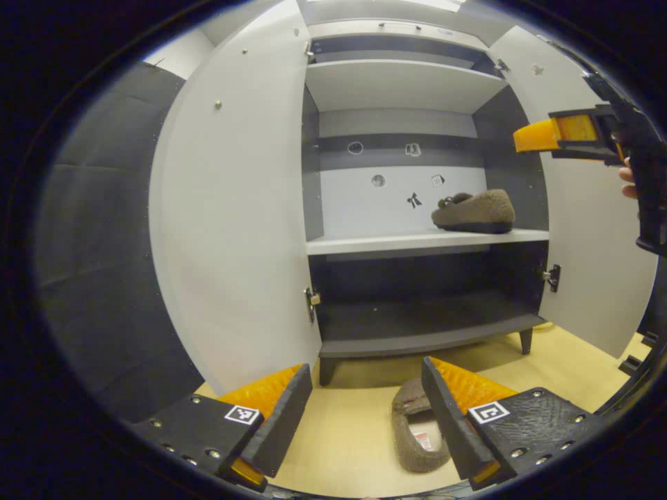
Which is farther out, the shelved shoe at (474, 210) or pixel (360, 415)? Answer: the shelved shoe at (474, 210)
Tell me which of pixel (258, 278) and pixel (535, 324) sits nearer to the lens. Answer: pixel (258, 278)
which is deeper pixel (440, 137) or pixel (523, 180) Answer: pixel (440, 137)
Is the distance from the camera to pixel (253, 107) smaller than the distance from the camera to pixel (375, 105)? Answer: yep
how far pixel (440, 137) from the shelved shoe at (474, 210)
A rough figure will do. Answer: 40 cm
